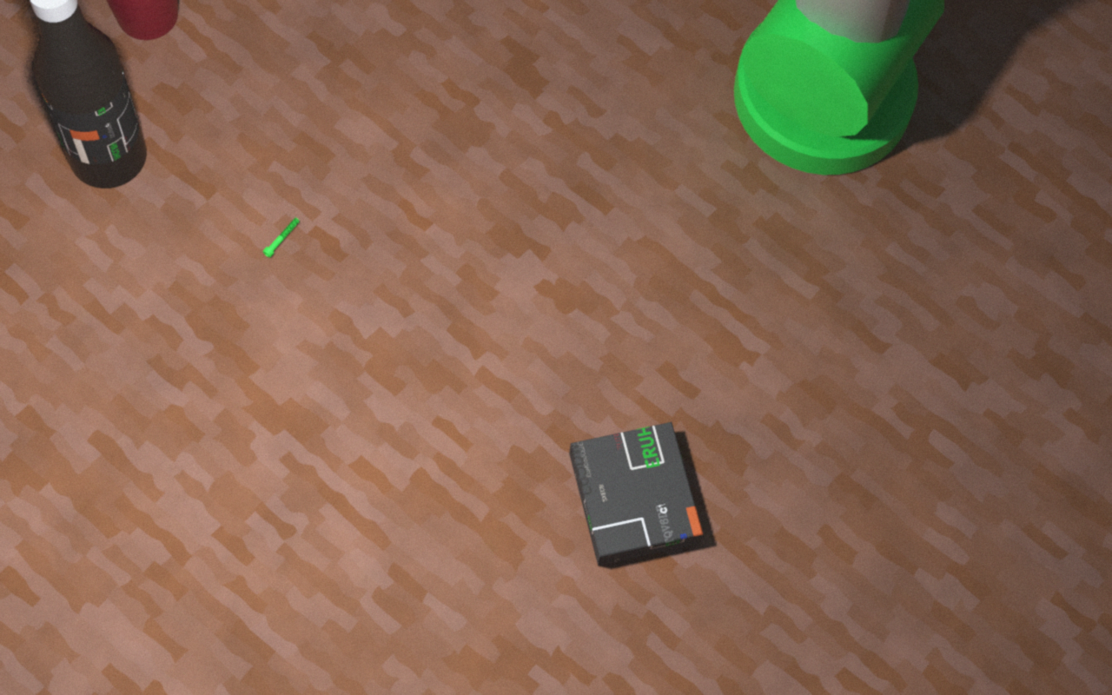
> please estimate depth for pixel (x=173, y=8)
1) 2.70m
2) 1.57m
2
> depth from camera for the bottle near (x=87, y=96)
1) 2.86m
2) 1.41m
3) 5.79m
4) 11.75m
2
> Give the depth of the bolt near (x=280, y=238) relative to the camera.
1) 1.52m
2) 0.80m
1
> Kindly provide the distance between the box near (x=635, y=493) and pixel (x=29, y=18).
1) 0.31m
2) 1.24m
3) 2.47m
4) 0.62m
4
